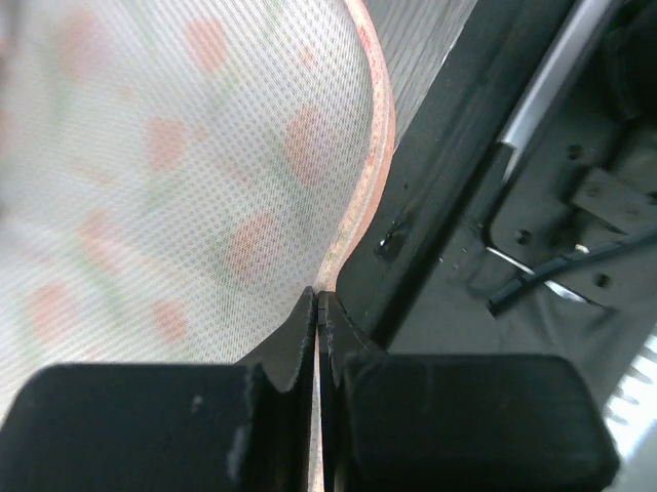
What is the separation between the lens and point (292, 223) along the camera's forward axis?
17.1 cm

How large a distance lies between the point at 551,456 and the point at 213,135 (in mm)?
168

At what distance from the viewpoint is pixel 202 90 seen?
0.168m

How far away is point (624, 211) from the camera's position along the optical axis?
16.7cm

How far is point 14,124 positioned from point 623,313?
0.283 meters

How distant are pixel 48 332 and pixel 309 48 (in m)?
0.170

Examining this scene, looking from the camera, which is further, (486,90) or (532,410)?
(486,90)

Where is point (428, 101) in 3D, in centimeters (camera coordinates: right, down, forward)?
(4.3, -6.4, 17.5)

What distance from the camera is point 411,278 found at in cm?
19.1

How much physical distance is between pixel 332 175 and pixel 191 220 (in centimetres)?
6.4

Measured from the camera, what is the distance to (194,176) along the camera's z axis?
0.173 m

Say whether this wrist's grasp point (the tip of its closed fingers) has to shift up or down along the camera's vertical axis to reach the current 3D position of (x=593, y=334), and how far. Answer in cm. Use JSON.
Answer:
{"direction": "down", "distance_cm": 2.1}

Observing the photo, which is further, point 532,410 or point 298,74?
point 298,74

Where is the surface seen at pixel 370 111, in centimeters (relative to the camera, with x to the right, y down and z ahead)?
(1.6, -5.4, 16.0)

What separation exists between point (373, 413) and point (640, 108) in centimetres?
18.6

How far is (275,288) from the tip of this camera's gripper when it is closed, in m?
0.031

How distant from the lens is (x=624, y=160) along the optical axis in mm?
166

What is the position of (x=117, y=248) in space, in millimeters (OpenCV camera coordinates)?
(-94, 0, 178)

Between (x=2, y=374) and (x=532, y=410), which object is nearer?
(x=532, y=410)

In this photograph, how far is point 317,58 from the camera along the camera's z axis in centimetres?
16.3

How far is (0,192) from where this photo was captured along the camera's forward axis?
0.178 meters

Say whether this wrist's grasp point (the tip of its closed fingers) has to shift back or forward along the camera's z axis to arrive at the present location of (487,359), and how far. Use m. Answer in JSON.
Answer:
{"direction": "back", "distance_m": 0.115}

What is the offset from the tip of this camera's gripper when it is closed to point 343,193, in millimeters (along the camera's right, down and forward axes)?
(9, -41, 15)

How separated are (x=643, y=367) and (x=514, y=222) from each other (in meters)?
0.093

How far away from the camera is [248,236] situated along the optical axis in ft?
0.570
